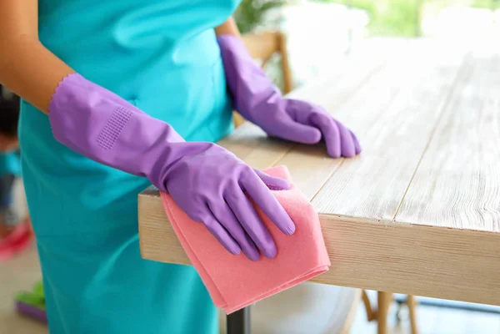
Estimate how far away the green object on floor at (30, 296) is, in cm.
202.1
